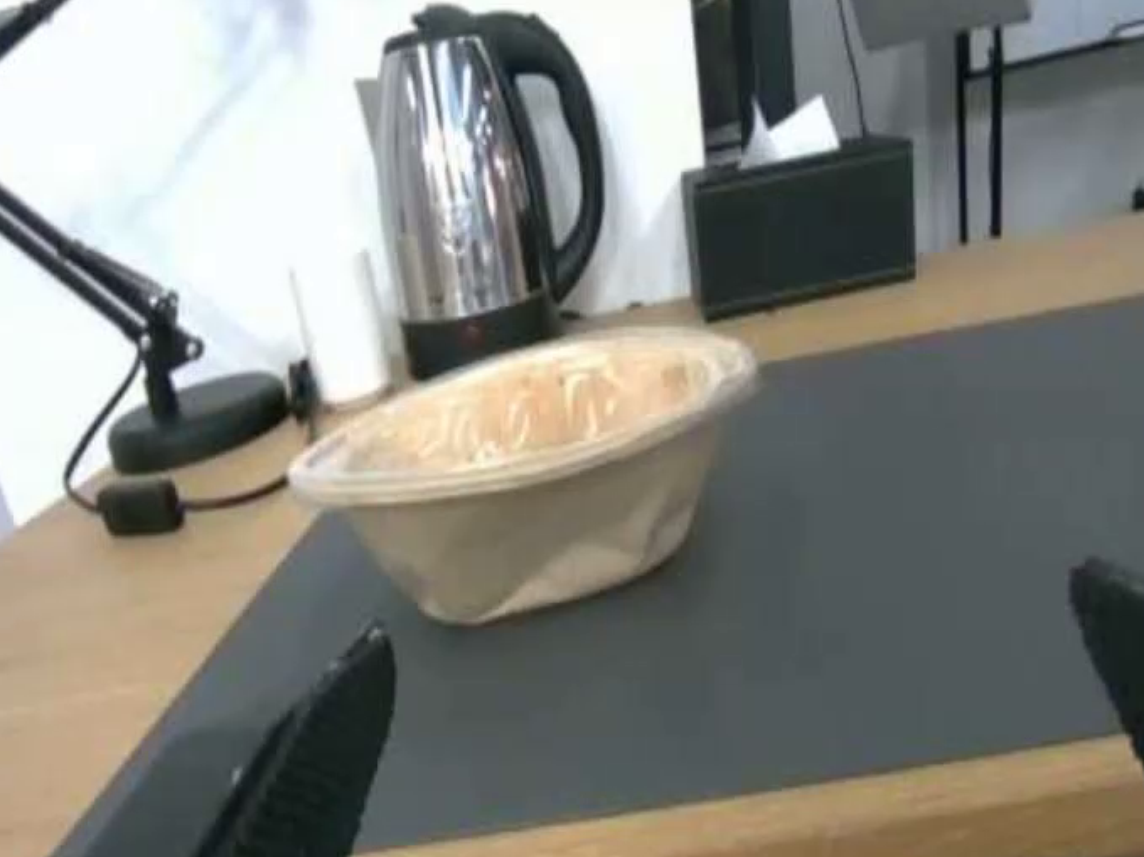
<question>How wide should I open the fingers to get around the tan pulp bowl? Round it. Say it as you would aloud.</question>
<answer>six inches</answer>
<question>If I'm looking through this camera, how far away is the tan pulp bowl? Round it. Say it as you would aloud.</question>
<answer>twelve inches</answer>
